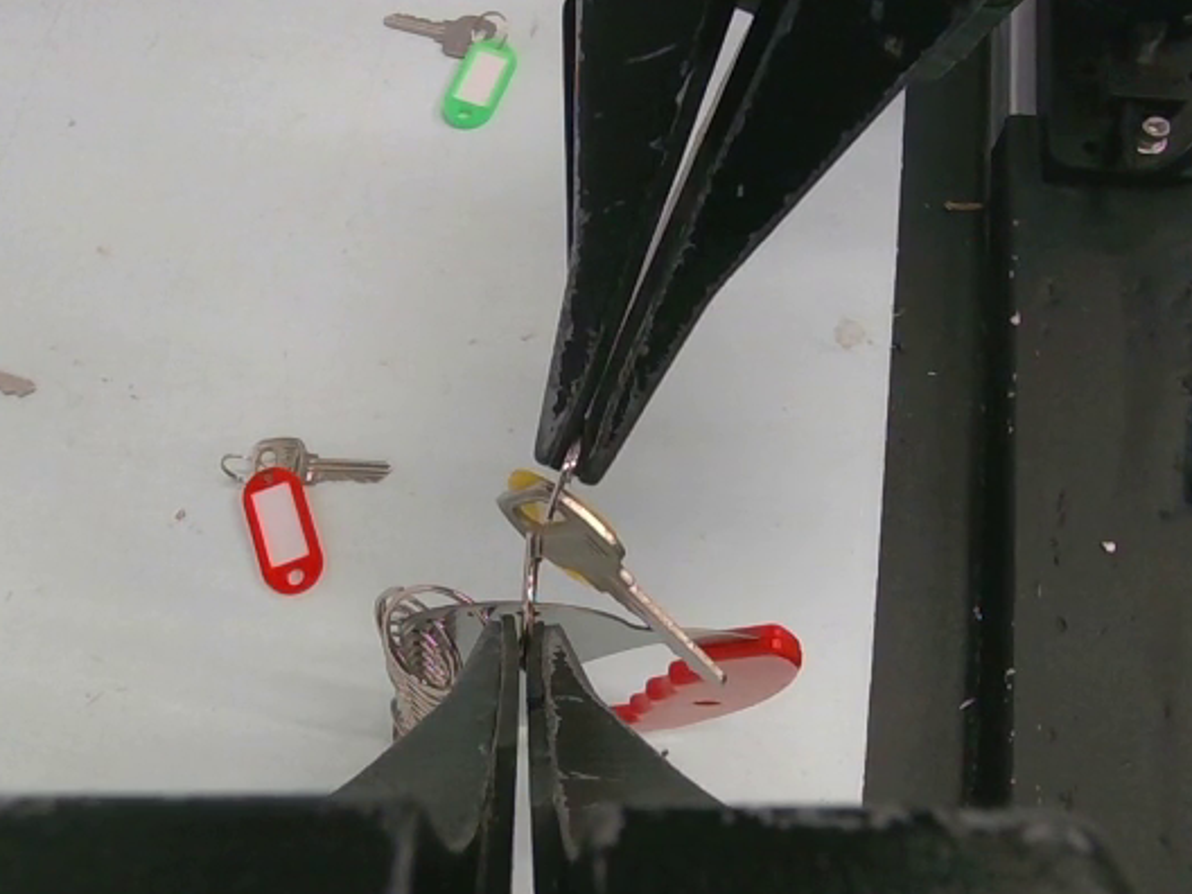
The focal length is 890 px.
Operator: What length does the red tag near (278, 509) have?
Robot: It measures roughly 4.7 cm.
